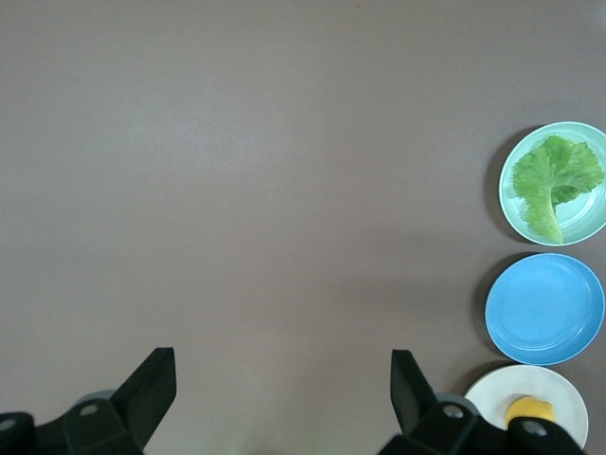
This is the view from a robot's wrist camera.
Can you tell how far the spot at x=299, y=224 is from the camera?
(a) 46 inches
(b) 25 inches
-> (b)
From where this photo was taken, how far away is the spot at x=313, y=77?
(a) 23 inches
(b) 45 inches
(c) 12 inches
-> (a)
From the spot at x=463, y=348, how far is the spot at x=299, y=224?
(a) 24 inches
(b) 5 inches
(c) 9 inches
(d) 15 inches
-> (d)
depth of the spot at x=407, y=202
(a) 16 inches
(b) 11 inches
(c) 37 inches
(d) 24 inches
-> (d)
what is distance of the spot at x=57, y=61 to the camera
(a) 39 inches
(b) 24 inches
(c) 15 inches
(d) 64 inches
-> (b)
the camera and the spot at x=439, y=275 less than 12 inches apart?
(a) No
(b) Yes
-> (a)
